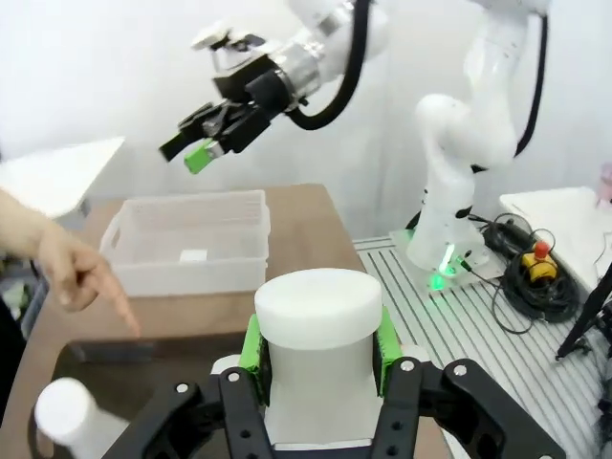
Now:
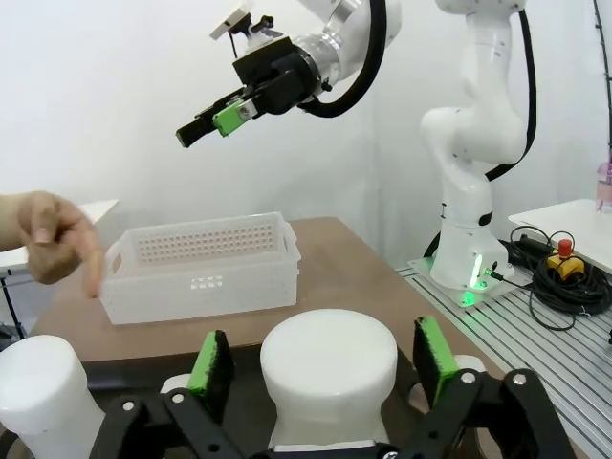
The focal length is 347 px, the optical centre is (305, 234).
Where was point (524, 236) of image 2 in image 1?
[510, 222]
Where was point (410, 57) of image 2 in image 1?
[430, 16]
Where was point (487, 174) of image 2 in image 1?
[473, 166]
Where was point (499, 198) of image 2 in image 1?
[501, 169]
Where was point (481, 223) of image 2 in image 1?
[458, 216]
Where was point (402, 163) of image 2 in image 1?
[409, 120]
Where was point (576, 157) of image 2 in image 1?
[588, 141]
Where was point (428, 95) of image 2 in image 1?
[445, 56]
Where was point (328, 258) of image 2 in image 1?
[303, 240]
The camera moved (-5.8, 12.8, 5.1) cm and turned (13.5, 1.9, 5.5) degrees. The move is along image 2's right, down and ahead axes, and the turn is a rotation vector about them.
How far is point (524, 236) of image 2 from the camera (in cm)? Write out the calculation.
Same point in image 1: (510, 222)
Lens distortion: too large to triangulate
Depth ≈ 95.5 cm
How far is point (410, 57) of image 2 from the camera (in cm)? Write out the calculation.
Same point in image 1: (430, 16)
Lens distortion: too large to triangulate
Depth ≈ 140.5 cm
